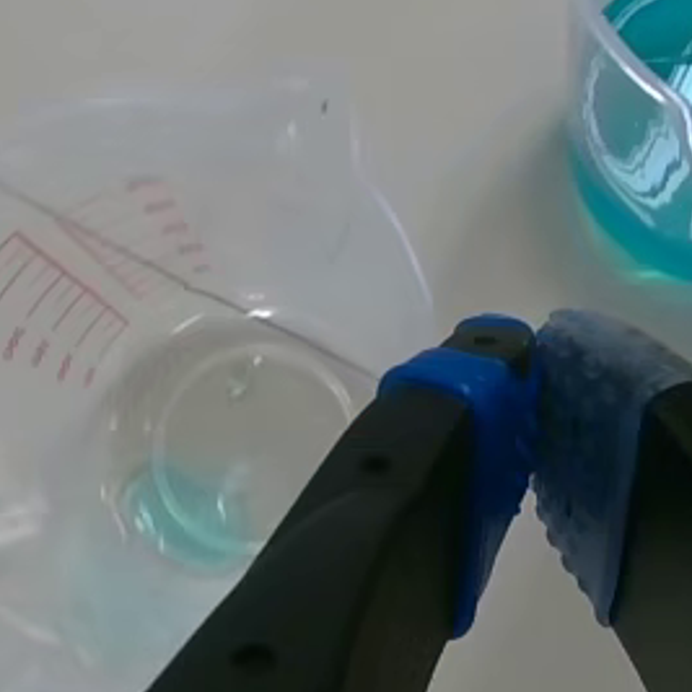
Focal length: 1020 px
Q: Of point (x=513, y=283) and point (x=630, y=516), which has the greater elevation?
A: point (x=630, y=516)
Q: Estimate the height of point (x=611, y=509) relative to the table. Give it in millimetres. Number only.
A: 122
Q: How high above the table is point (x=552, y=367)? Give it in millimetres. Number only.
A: 114
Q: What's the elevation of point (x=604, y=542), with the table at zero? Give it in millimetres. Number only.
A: 119
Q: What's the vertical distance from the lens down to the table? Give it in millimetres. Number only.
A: 234
